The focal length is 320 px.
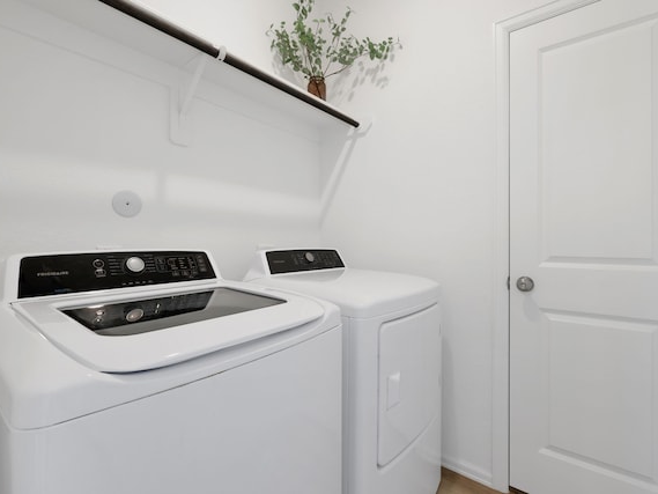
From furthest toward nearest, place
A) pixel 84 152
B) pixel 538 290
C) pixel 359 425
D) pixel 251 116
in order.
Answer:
pixel 251 116 → pixel 538 290 → pixel 84 152 → pixel 359 425

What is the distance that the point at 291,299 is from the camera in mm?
923

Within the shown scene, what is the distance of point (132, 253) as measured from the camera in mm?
1044

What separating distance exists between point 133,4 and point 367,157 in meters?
1.24

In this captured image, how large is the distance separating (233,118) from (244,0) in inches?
24.9

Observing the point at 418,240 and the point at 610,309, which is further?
the point at 418,240

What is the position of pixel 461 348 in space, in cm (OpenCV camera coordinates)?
(65, 50, 156)

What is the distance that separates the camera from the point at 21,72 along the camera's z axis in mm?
1012

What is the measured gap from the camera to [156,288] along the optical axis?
101cm

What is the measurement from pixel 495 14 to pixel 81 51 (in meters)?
1.68

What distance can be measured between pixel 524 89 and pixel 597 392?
4.25 feet

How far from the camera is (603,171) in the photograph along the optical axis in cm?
124

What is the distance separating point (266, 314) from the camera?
2.47ft

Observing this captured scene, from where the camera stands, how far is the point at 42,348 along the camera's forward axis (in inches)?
19.9

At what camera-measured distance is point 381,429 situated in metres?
1.01

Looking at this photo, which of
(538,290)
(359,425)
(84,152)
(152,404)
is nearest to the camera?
(152,404)

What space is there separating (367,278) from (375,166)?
774mm

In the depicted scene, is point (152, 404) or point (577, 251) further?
point (577, 251)

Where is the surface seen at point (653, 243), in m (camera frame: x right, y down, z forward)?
(1.19, -0.01, 1.15)

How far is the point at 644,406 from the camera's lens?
3.84 feet

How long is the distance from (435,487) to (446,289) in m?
0.87

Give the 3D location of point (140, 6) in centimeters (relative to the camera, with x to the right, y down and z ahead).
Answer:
(-56, -72, 97)

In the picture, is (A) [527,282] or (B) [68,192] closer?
(B) [68,192]
